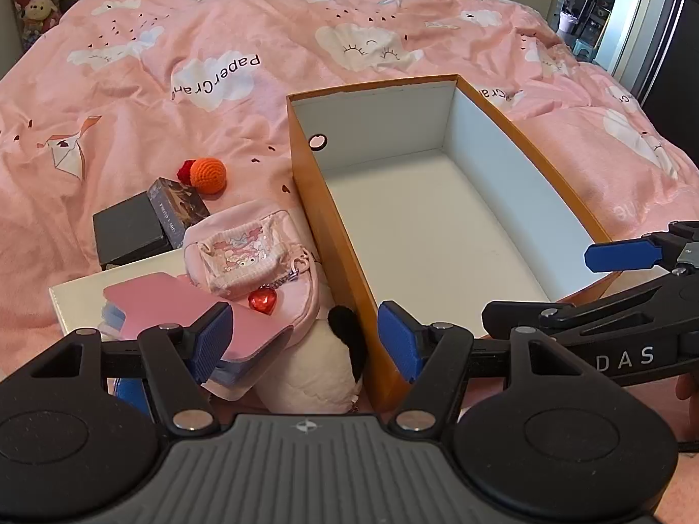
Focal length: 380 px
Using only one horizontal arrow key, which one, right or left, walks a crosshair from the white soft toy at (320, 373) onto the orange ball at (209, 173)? left
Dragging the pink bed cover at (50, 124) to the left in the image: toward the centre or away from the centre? away from the centre
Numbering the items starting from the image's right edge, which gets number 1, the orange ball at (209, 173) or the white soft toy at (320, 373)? the white soft toy
